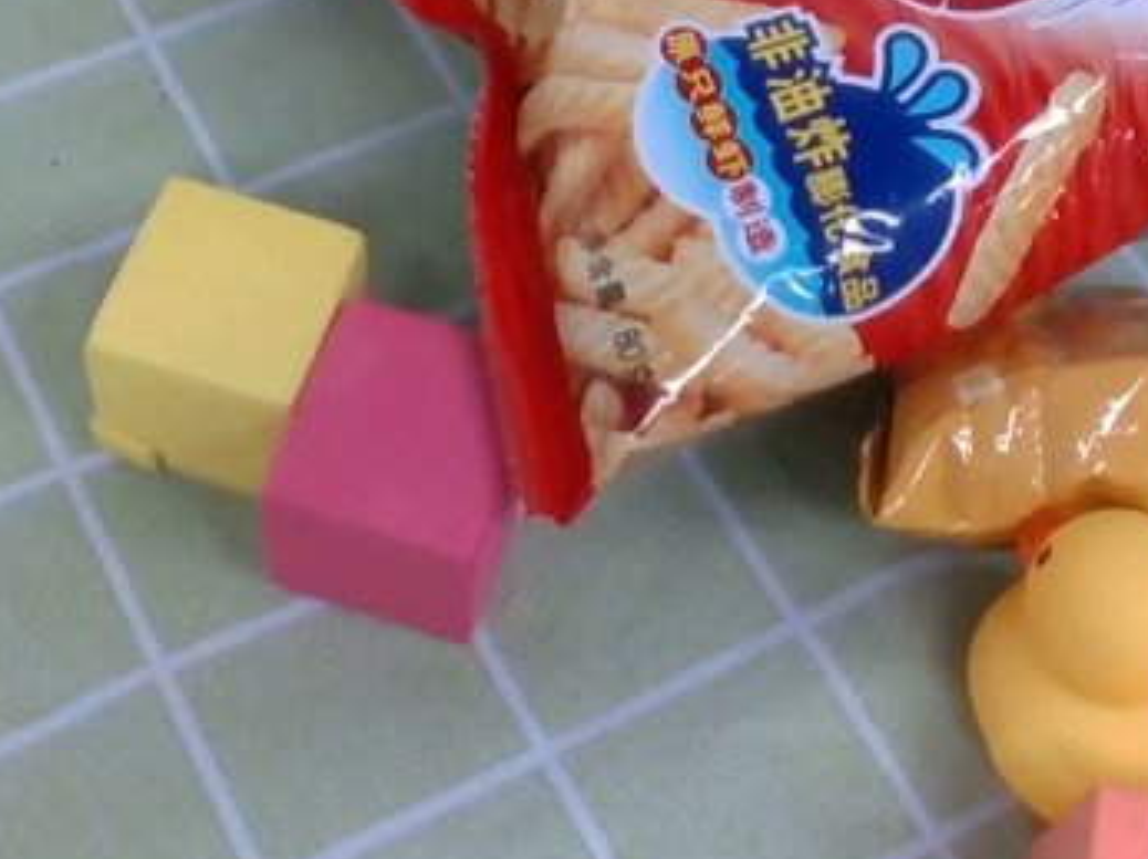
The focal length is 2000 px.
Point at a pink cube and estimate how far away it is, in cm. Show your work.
Location: (383, 465)
Edges: (357, 608), (446, 323)
Apparent size = √((446 - 357)² + (608 - 323)²) = 299 px
True size ≈ 5.0 cm
Distance from the camera = focal length × true size / apparent size = 2000 × 5.0 / 299 = 33.4 cm
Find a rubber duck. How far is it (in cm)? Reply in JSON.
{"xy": [1093, 674], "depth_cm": 31.3}
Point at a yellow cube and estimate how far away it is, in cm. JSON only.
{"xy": [217, 326], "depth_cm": 32.3}
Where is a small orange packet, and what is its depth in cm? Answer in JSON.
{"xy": [1119, 416], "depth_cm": 32.4}
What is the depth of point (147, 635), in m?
0.333
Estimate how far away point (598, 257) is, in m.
0.315
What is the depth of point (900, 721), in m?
0.335
